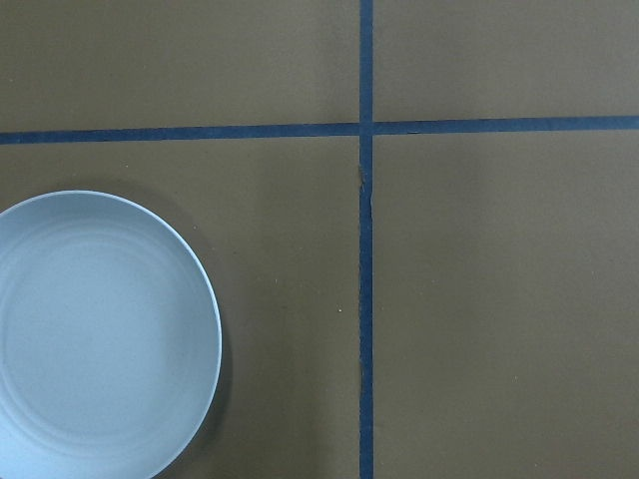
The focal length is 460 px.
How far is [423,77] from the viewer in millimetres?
358

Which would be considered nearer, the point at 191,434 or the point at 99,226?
the point at 191,434

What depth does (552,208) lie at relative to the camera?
0.35 m

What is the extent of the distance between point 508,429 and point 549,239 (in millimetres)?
144

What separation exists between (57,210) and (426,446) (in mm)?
335

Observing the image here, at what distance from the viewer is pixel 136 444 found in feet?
1.17

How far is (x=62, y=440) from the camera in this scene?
0.36 meters

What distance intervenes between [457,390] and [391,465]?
7.5cm

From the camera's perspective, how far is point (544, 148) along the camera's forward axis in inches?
13.71

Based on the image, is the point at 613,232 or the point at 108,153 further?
the point at 108,153

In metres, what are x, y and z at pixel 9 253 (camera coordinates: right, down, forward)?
(-0.246, 0.013, 0.364)

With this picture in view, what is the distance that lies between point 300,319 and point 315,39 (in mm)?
222

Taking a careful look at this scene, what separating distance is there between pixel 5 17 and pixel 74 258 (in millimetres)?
217

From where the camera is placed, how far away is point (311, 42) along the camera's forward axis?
367mm

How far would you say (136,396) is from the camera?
36.1 cm

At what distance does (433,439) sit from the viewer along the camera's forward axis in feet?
1.13

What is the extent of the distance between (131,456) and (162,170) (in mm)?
224

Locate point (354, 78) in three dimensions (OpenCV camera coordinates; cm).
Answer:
(2.7, -12.5, 36.3)

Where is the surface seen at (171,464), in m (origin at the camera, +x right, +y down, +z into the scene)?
(-0.117, 0.178, 0.361)

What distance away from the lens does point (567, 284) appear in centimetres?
34.3

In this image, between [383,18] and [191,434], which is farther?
[383,18]
